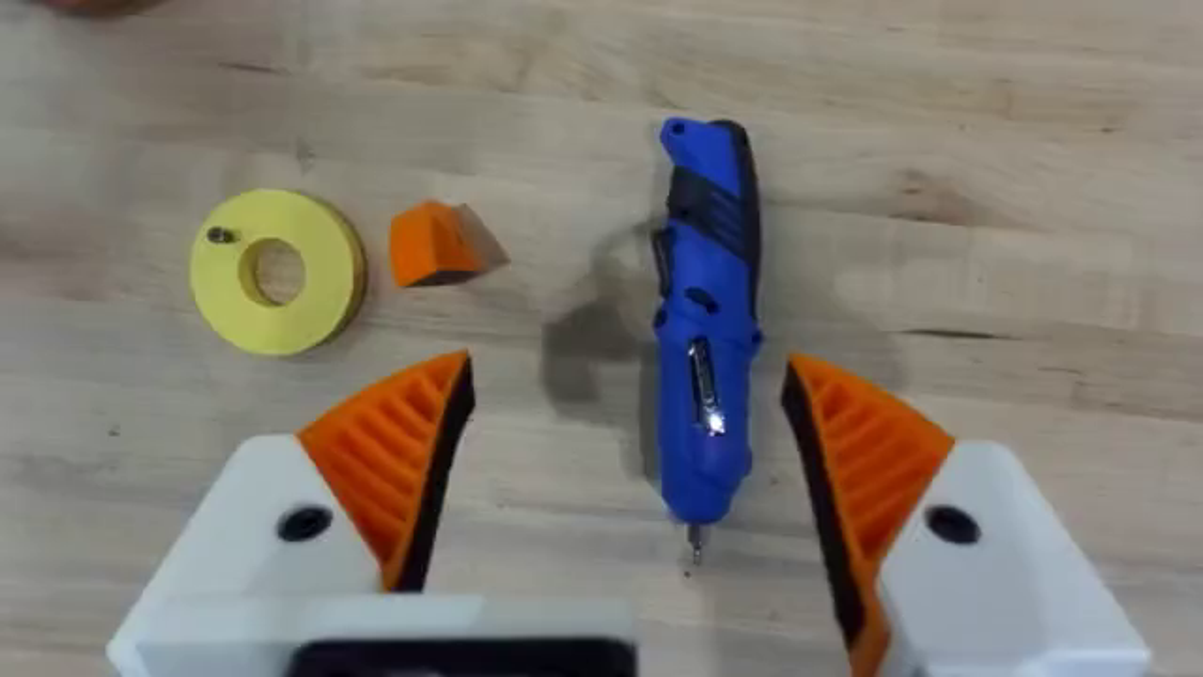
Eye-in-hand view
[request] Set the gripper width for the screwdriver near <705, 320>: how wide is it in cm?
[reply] 5.3
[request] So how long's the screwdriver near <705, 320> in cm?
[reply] 20.3
